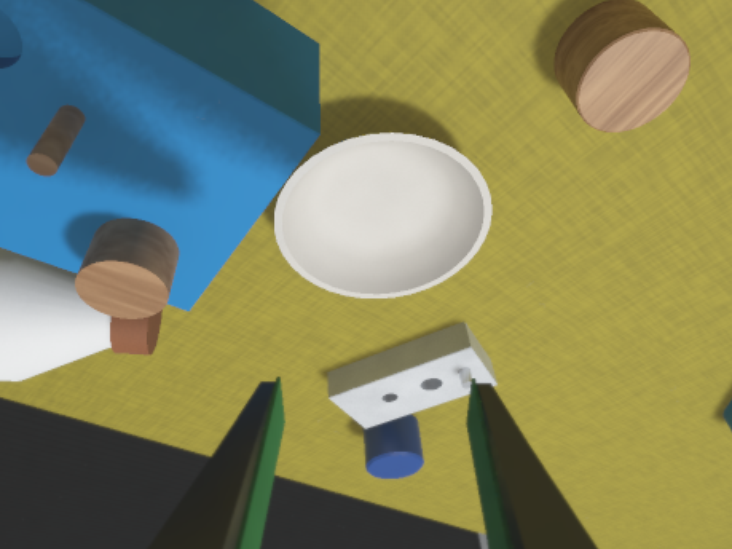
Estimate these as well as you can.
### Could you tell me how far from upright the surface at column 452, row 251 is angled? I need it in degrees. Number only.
35

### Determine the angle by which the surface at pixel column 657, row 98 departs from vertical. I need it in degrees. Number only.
90

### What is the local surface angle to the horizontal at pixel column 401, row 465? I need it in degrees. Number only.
0

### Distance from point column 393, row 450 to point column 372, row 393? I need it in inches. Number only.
2.0

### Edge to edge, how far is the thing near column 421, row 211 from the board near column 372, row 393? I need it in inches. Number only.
2.2

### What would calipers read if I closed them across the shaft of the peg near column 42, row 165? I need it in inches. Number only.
0.2

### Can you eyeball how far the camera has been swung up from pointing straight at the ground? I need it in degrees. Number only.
47

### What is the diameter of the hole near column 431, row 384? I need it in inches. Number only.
0.5

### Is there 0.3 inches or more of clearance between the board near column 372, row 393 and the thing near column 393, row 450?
Yes.

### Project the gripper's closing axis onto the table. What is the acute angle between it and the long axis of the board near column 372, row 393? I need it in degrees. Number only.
28

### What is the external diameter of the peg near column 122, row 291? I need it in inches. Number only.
0.9

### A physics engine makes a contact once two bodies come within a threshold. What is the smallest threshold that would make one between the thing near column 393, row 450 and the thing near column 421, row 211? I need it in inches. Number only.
5.1

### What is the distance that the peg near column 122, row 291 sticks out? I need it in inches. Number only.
0.7

